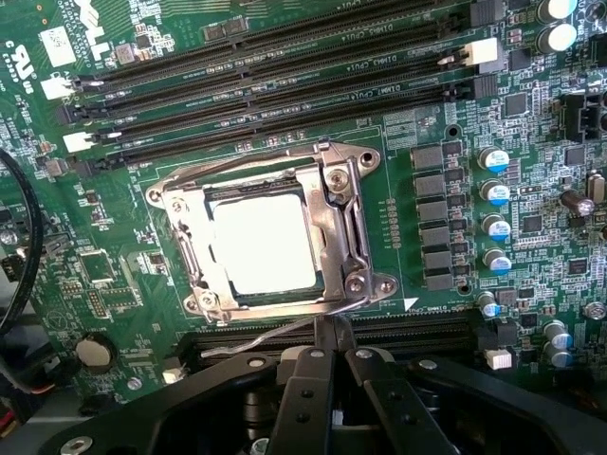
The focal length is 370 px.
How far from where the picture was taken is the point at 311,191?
145mm

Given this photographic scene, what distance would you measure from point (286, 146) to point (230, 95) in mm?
29

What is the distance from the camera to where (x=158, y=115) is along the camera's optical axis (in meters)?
0.151

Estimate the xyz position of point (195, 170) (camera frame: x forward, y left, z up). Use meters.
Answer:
(0.157, 0.045, 0.026)

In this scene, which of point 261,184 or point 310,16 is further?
point 261,184

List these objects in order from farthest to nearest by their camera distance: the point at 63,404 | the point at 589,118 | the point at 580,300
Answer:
1. the point at 63,404
2. the point at 580,300
3. the point at 589,118

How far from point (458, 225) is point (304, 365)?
85mm

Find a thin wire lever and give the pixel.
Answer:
(256, 341)

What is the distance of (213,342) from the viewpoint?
0.186m

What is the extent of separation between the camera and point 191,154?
15.5cm

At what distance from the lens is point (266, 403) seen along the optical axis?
0.104 meters

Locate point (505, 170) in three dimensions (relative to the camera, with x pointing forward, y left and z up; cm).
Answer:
(13.8, -7.5, 2.3)

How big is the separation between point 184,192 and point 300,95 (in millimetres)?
62

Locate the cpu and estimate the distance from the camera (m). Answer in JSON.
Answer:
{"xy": [264, 243], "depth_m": 0.157}

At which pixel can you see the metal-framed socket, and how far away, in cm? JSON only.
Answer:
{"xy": [352, 227], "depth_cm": 15.1}

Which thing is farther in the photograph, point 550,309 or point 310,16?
point 550,309

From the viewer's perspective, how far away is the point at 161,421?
80 mm

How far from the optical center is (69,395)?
0.752 ft

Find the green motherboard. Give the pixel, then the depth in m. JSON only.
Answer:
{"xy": [531, 237], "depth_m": 0.146}

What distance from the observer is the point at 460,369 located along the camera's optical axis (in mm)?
102

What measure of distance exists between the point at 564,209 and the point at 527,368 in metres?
0.075
